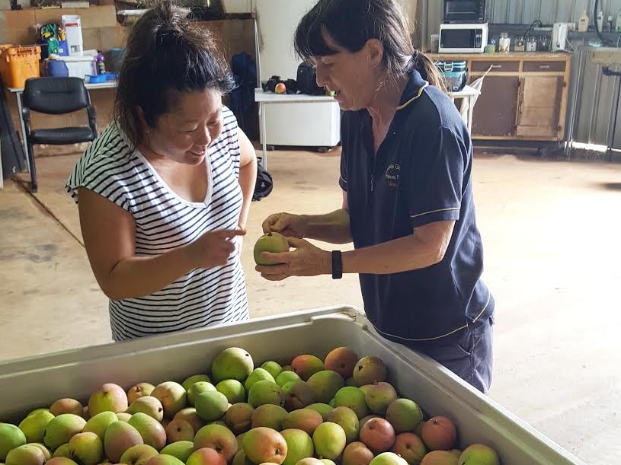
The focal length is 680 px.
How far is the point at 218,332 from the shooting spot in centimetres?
144

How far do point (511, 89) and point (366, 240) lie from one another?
18.9 feet

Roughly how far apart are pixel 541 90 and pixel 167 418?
6.18 meters

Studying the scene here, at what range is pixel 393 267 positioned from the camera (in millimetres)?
1275

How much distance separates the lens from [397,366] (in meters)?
1.36

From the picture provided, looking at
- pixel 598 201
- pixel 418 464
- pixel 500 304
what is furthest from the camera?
pixel 598 201

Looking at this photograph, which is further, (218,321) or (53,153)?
(53,153)

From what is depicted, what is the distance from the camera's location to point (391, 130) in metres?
1.33

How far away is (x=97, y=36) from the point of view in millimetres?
6850

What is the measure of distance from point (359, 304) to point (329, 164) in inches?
124

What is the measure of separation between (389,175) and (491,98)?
19.3ft

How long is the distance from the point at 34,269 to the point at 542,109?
16.2 feet

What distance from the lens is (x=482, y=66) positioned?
6.76m

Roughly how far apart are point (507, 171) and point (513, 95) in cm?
92

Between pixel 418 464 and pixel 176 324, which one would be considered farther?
pixel 176 324

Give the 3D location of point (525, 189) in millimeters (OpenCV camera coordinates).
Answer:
(1800, -364, 5720)

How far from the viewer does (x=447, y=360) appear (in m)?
1.41

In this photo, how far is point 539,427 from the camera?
101 inches

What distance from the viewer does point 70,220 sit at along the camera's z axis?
4972mm

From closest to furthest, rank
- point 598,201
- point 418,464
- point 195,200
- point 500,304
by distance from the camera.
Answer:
point 418,464 < point 195,200 < point 500,304 < point 598,201

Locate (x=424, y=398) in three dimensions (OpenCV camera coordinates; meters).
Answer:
(0.21, 0.31, 1.29)

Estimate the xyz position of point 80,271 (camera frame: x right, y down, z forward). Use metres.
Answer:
(-1.36, 0.23, 4.04)
